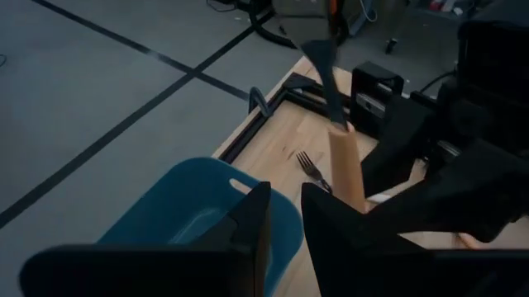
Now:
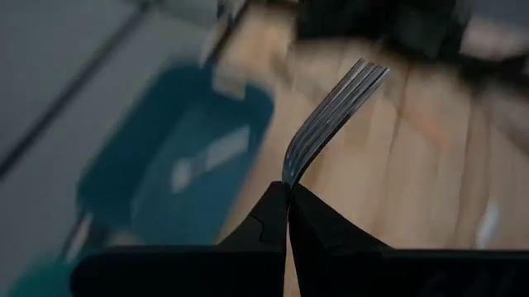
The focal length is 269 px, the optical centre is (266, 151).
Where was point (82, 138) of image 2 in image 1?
[94, 193]
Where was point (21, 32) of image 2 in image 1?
[72, 87]
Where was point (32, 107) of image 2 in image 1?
[57, 155]
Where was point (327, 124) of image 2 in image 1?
moved
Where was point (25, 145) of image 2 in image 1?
[37, 193]
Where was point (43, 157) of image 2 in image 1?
[50, 208]
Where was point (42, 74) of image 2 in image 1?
[77, 125]
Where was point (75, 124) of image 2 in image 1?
[92, 177]
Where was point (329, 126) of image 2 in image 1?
moved
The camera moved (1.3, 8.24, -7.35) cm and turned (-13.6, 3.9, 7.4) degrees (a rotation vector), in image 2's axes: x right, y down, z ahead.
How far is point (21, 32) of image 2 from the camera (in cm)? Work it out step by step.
Match in image 1: (72, 87)
Lens distortion: small
With the camera's turn undone = (72, 87) rotated by (13.6, -3.9, -7.4) degrees = (13, 40)
Parallax in x = 13 - 21 = -8 px, too small to triangulate
Depth ≈ 167.2 cm
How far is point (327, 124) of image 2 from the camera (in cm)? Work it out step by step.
Match in image 1: it moved, so can't triangulate
Depth ≈ 10.1 cm
